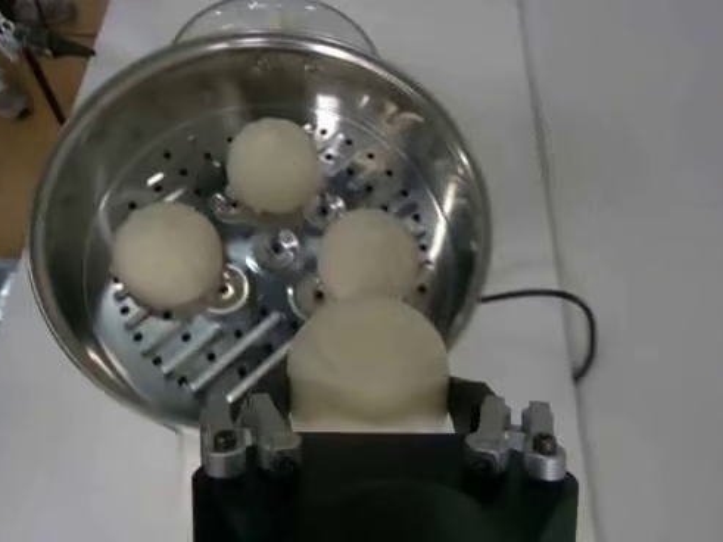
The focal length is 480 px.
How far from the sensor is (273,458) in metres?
0.137

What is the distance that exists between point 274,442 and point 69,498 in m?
0.394

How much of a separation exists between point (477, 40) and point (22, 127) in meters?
1.441

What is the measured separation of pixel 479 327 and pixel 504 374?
5.5 cm

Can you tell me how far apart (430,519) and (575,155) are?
53.5cm

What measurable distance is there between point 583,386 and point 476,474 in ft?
1.352

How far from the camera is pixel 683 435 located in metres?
0.373

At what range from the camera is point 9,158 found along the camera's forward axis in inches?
55.58

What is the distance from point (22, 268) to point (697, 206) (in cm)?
63.3

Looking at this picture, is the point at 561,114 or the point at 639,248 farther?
the point at 561,114

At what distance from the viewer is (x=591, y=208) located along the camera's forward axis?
521 millimetres

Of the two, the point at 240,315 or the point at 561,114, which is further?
the point at 561,114

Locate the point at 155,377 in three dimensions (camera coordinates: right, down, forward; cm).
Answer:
(-14.2, 7.4, 32.7)

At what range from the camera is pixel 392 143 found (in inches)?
16.41

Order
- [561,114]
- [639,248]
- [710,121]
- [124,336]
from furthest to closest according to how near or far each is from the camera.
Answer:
[561,114], [639,248], [710,121], [124,336]

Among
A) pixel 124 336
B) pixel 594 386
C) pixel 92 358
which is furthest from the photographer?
pixel 594 386

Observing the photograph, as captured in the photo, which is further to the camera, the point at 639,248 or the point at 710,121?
the point at 639,248

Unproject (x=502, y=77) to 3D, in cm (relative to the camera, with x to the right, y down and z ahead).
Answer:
(19.8, -27.2, 68.3)

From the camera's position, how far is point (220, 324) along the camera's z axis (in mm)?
349

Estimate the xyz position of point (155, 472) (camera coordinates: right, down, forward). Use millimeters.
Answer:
(-190, 185, 434)

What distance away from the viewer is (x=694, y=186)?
15.09 inches

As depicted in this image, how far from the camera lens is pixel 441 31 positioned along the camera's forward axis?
706 millimetres

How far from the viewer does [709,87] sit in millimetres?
375
